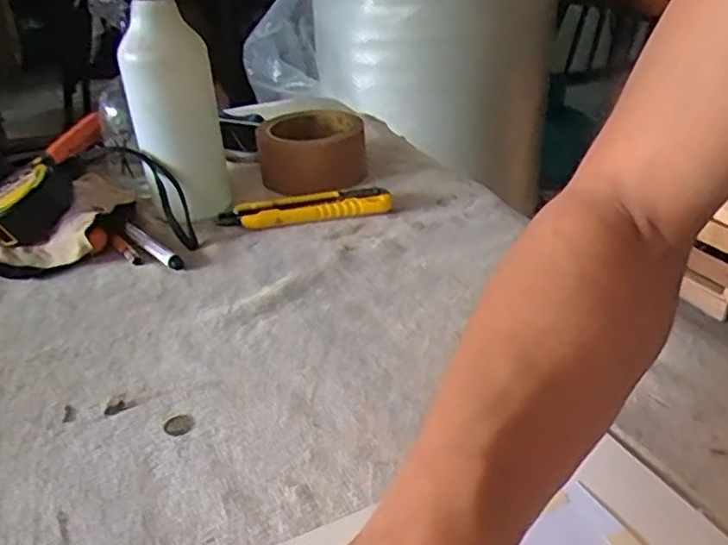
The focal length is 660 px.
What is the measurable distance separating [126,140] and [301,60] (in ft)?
4.805

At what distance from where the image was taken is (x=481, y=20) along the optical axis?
1514mm

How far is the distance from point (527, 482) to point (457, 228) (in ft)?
1.089

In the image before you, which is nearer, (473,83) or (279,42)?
(473,83)

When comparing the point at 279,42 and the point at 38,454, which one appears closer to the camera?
the point at 38,454

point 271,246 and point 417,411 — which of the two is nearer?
point 417,411

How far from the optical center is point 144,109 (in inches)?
20.04

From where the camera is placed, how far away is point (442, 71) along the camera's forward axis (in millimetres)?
1468

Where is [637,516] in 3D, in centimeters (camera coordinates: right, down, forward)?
(11.9, 10.6, 28.9)

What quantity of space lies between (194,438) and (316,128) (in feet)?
1.338

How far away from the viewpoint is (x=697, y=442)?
0.326 meters

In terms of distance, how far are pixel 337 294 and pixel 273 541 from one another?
0.671 ft

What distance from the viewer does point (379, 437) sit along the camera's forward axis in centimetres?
33.8

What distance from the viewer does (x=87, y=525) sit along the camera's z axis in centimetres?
29.8

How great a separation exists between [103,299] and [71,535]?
0.212 m

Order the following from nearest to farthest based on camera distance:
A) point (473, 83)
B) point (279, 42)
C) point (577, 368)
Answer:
1. point (577, 368)
2. point (473, 83)
3. point (279, 42)

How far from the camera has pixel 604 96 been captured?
2376 millimetres

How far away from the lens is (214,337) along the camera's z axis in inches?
16.76

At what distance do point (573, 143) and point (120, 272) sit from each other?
2.121 metres

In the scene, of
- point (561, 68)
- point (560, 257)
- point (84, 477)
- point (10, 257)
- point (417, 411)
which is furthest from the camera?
point (561, 68)

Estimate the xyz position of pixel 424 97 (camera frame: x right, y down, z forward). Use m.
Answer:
(0.134, -0.386, 1.467)

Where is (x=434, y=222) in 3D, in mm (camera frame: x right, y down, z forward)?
(58, -42, 546)

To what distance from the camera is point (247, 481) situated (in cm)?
31.6
